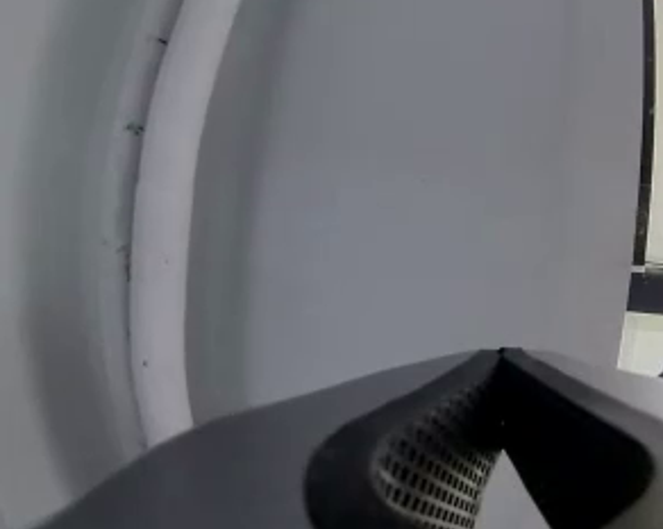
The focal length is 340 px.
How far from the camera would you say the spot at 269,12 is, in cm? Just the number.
69.1
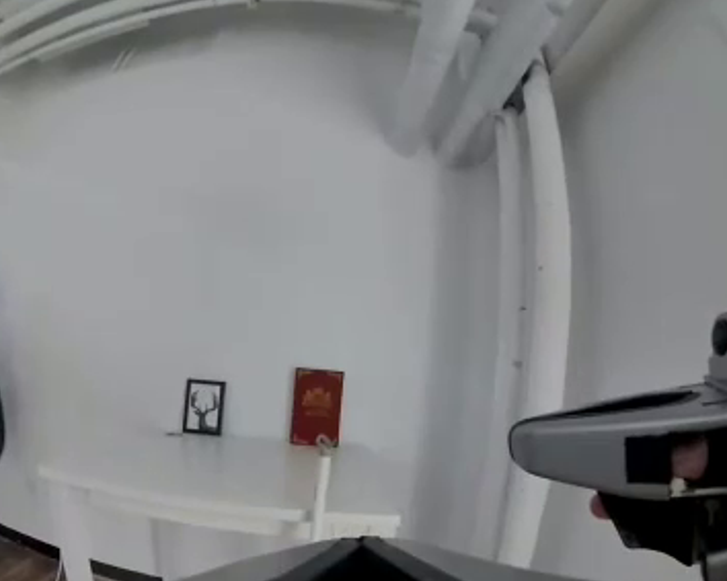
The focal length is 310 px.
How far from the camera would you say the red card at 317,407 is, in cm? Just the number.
101.9
